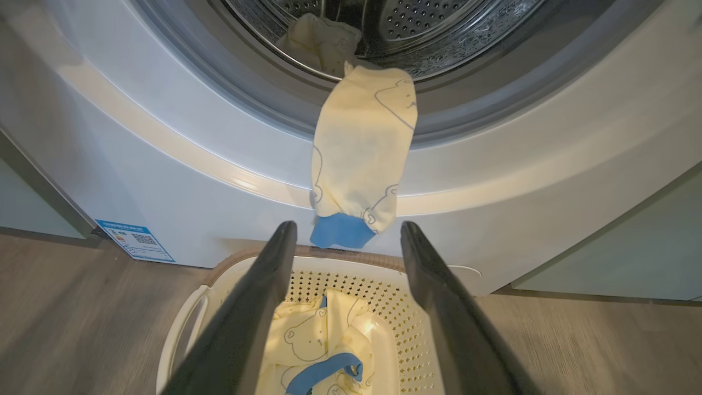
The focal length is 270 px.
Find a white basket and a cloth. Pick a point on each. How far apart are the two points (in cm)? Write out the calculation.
White basket: pixel (408, 374), depth: about 36.0 cm
Cloth: pixel (366, 122), depth: about 20.1 cm
Gap in the image plane: about 31.0 cm
Depth gap = 36.0 - 20.1 = 15.9 cm
Distance = sqrt(gap in the image plane^2 + depth gap^2) = sqrt(31.0^2 + 15.9^2) = 34.8 cm
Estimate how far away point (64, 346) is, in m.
0.348
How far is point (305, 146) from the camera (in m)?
0.238
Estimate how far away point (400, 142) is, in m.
0.204
